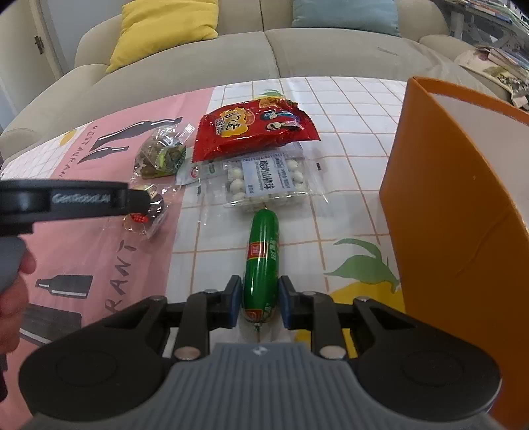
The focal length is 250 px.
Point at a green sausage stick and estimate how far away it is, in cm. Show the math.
Pixel: (262, 258)
Edges: (245, 265), (278, 266)
Size in pixels = √((278 − 245)² + (266 − 265)²) = 33 px
True size ≈ 1.9 cm
Distance = focal length × true size ÷ size in pixels = 250 × 1.9 ÷ 33 = 14.4 cm
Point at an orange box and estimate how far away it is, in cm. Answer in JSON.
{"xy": [459, 205], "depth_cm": 8.7}
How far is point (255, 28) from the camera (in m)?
0.801
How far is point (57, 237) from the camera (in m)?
0.217
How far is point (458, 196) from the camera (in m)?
0.088
